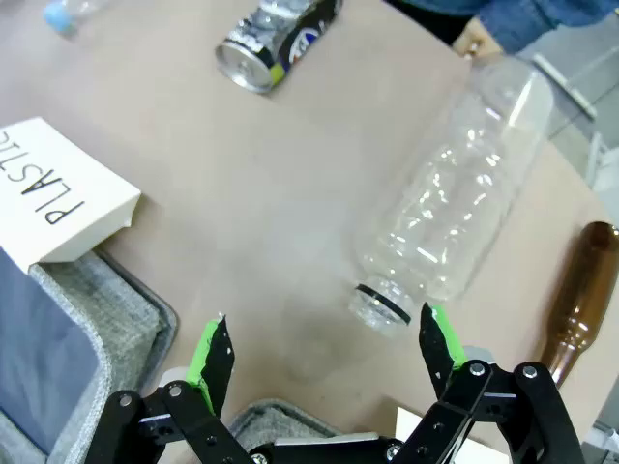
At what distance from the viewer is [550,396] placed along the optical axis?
0.247 feet

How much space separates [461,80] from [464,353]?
276 mm

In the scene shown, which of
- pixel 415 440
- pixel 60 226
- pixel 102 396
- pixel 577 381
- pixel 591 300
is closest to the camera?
pixel 415 440

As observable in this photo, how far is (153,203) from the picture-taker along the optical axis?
24.4 centimetres

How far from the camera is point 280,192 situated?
256 millimetres

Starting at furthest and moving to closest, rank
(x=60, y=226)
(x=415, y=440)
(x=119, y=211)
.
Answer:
1. (x=119, y=211)
2. (x=60, y=226)
3. (x=415, y=440)

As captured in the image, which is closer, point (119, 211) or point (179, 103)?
point (119, 211)

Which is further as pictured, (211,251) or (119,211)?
(211,251)

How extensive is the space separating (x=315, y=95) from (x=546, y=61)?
5.750 feet

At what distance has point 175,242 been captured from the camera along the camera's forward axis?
0.799 feet

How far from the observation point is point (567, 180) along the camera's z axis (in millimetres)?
294

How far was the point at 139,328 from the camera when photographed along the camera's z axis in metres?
0.19

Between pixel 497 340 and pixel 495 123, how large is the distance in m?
0.19

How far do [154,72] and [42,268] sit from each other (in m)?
0.19

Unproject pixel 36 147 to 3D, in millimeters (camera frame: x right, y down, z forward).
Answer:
(-188, -63, 186)

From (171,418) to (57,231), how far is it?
12.9cm

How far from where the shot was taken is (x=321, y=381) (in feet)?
0.81

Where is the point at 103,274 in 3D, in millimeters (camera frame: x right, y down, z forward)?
(-131, 23, 199)

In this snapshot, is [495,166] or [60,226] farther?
[495,166]

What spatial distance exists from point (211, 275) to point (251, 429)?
0.12 metres

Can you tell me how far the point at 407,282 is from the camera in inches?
10.20

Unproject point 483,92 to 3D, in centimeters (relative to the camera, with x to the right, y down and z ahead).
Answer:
(16.2, -13.6, 28.2)

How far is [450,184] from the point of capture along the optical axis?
0.27 metres
